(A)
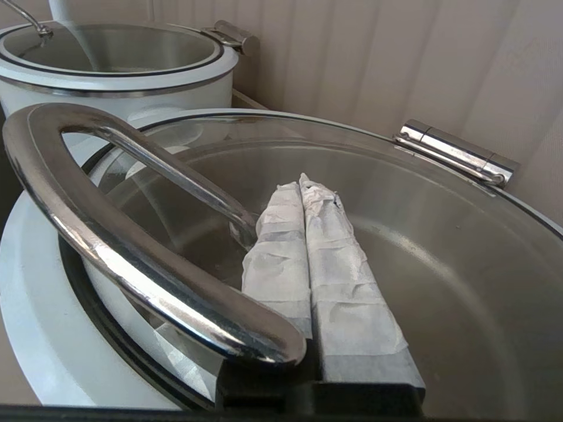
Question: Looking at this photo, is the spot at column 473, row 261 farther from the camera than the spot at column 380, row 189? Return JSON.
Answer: {"estimate": false}

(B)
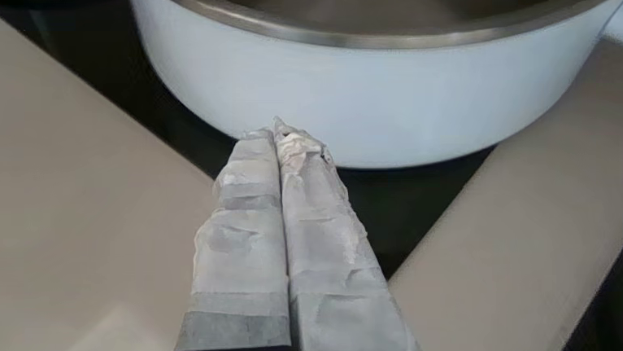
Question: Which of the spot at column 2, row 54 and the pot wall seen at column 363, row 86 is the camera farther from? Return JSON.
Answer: {"estimate": "spot at column 2, row 54"}

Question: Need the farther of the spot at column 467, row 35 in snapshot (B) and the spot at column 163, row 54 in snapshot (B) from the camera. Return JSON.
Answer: {"estimate": "spot at column 163, row 54 in snapshot (B)"}

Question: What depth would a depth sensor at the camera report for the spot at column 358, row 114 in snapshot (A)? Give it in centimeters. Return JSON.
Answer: {"estimate_cm": 52.2}

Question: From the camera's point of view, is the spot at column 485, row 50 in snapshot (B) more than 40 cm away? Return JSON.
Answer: {"estimate": false}

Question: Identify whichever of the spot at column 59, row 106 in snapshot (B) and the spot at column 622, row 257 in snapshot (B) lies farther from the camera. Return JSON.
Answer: {"estimate": "spot at column 59, row 106 in snapshot (B)"}

